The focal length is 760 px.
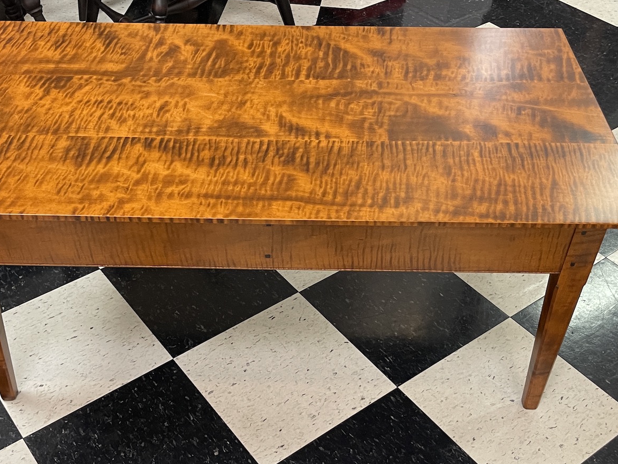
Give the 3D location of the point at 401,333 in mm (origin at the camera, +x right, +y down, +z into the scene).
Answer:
(203, 224, 1668)

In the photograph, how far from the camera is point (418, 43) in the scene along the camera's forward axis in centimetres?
156

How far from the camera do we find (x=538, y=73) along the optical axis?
58.0 inches

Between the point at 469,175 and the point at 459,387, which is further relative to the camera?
the point at 459,387

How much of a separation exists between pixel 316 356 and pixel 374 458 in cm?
27

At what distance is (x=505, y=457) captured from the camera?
1437 millimetres

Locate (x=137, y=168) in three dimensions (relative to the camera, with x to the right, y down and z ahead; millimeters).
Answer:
(-275, -102, 1218)

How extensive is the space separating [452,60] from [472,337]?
23.3 inches

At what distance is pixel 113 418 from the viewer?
148 cm

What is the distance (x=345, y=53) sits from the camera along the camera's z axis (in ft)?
4.99

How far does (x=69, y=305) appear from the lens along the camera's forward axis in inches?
67.3

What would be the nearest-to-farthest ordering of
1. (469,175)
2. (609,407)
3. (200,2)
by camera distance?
(469,175)
(609,407)
(200,2)

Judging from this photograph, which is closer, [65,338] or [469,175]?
[469,175]

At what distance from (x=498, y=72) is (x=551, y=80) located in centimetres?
10

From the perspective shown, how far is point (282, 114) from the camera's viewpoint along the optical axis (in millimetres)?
1347

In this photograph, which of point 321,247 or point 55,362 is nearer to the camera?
point 321,247

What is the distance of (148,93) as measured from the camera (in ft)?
4.54

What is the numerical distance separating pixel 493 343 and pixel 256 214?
2.47 feet

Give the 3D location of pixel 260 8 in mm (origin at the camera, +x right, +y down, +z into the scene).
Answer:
(-178, -812, 2805)

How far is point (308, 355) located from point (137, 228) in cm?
56

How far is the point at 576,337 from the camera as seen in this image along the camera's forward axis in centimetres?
168

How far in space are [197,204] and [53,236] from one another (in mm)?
252

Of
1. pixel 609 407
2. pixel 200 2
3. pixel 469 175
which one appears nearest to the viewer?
pixel 469 175
